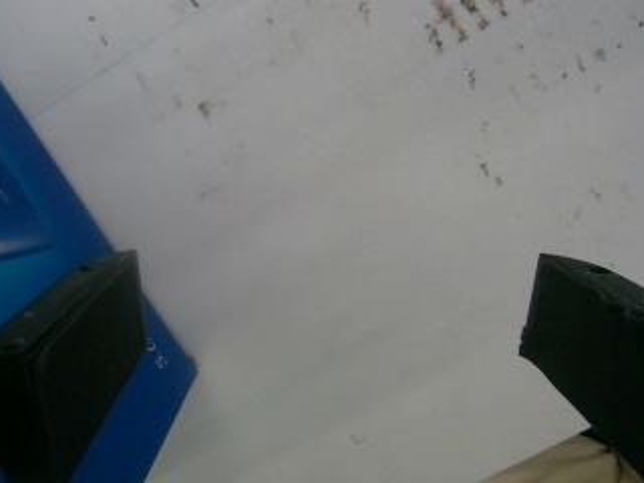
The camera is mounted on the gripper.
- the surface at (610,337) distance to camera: 2.9 in
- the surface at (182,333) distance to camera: 9.1 in
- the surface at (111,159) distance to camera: 8.4 in
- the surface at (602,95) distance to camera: 9.0 in
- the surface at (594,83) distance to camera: 8.9 in
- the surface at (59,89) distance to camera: 8.1 in
